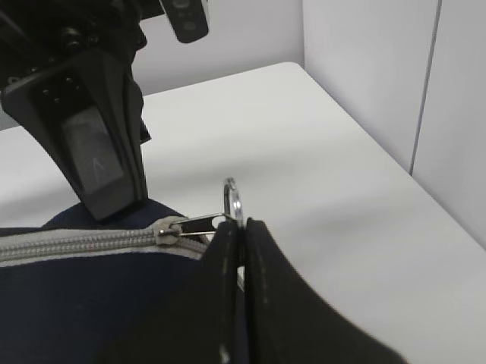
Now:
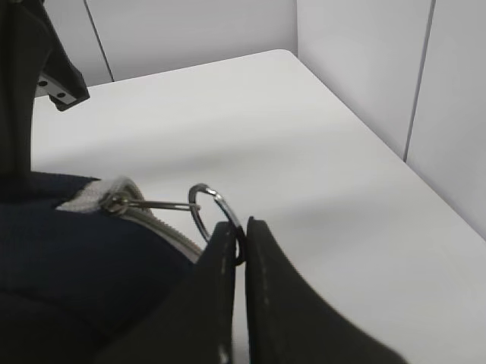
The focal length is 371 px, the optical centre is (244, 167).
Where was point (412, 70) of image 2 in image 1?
[414, 91]
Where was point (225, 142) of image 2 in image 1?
[245, 157]
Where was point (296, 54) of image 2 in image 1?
[303, 67]
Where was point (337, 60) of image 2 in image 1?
[344, 75]
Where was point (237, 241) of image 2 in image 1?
on the gripper
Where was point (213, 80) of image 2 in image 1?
[227, 95]
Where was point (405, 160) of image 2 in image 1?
[411, 173]
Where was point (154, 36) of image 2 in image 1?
[169, 54]
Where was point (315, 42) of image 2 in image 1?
[322, 56]
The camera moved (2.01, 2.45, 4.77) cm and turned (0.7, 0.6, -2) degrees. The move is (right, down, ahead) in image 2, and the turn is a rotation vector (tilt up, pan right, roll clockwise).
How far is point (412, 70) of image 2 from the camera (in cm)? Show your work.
Match in image 1: (414, 91)
Lens distortion: small
Corrected for the turn = (414, 91) rotated by (-0.7, -0.6, 2) degrees = (411, 102)
Parallax in y = 102 − 70 = 32 px
Pixels from centre = 102 − 167 = -65 px
Depth = (focal length × move down − pixels from centre × move ahead) / parallax = (371 × 2.45 − (-65) × 4.77) / 32 = (908.95 − (-310.05)) / 32 = 1219 / 32 = 38.1 cm
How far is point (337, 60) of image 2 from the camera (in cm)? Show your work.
Match in image 1: (344, 75)
Lens distortion: small
Corrected for the turn = (344, 75) rotated by (-0.7, -0.6, 2) degrees = (343, 83)
Parallax in y = 83 − 60 = 23 px
Pixels from centre = 83 − 167 = -84 px
Depth = (focal length × move down − pixels from centre × move ahead) / parallax = (371 × 2.45 − (-84) × 4.77) / 23 = (908.95 − (-400.68)) / 23 = 1309.63 / 23 = 56.9 cm
